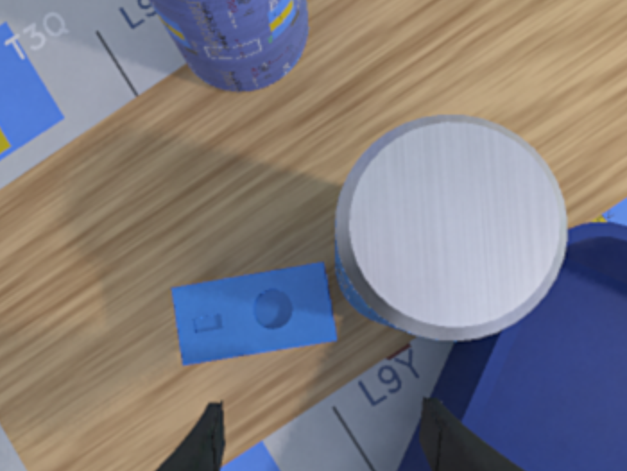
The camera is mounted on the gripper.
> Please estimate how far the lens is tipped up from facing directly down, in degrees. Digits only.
9
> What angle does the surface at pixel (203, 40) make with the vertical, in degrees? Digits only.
0
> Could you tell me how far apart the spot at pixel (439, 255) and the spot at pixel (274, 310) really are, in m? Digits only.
0.10
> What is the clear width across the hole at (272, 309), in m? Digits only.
0.02
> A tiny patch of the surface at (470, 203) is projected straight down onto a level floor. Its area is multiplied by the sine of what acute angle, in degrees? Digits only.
90
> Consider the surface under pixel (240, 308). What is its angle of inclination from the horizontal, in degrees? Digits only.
0
